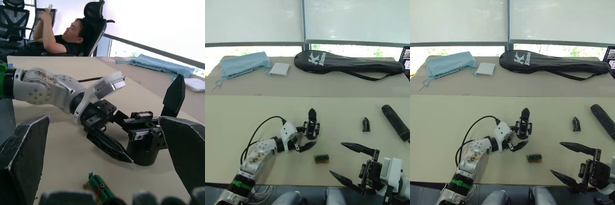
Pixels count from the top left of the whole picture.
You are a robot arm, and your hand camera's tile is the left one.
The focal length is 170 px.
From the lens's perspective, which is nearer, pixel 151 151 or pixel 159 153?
pixel 151 151

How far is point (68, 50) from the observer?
3.895 ft

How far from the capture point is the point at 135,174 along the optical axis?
23.5cm

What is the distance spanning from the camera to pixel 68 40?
1.301m

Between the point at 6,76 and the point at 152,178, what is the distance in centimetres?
26.9

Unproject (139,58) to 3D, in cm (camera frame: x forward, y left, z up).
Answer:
(85.8, -18.9, 22.0)

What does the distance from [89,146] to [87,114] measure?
53 mm

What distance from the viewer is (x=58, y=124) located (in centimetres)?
30.8

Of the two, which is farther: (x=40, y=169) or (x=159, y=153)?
(x=159, y=153)

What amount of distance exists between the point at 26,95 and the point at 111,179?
0.189 m

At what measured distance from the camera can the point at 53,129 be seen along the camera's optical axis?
294 millimetres

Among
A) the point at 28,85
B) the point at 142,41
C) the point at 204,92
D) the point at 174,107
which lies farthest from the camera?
the point at 142,41

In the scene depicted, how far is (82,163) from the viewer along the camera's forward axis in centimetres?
23.7

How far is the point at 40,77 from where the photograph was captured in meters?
0.280

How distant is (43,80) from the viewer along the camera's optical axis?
0.279m

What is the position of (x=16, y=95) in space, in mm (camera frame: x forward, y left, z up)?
(276, 144, 12)

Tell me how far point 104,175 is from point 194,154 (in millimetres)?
172

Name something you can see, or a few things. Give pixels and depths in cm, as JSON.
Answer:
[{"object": "person", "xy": [60, 39], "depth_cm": 134.0}]
